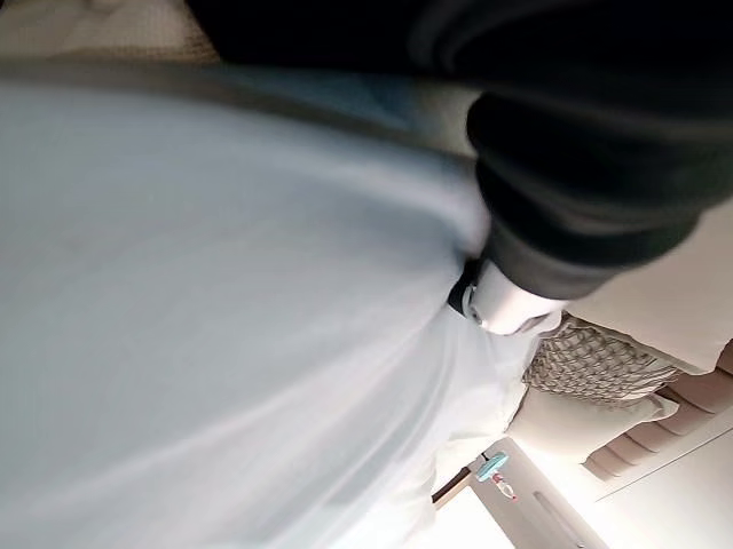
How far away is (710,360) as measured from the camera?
24.81 inches

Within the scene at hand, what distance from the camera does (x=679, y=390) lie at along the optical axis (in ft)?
2.78

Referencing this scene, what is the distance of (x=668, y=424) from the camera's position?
920mm

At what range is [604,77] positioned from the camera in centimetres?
10.1

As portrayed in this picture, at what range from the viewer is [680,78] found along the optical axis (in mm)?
91

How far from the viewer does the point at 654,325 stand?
0.60m

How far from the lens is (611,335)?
2.271 feet
